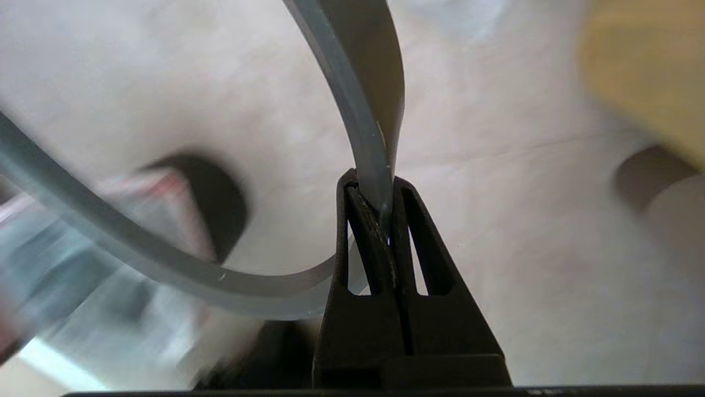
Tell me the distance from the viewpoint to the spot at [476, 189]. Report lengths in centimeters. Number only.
57.5

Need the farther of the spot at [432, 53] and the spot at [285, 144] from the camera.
spot at [285, 144]

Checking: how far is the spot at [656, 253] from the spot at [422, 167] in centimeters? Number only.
41.9

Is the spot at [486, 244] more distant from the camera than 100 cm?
no

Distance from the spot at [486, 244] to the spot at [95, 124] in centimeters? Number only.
71.6

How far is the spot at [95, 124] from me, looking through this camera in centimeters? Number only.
62.1

